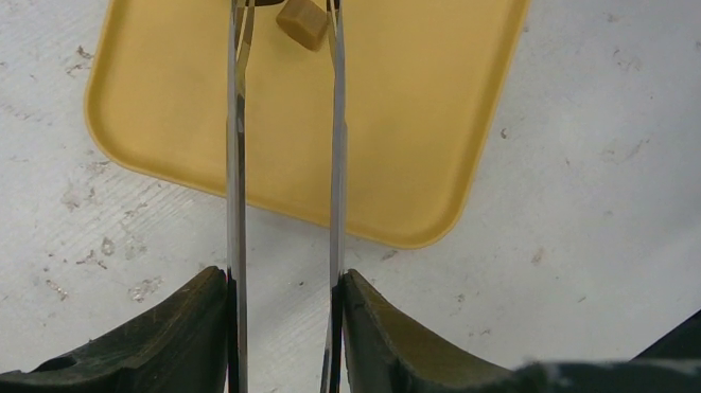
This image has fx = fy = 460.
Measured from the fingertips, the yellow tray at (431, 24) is 0.196 m away.
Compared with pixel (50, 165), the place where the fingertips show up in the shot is lower.
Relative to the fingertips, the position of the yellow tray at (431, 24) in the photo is higher.
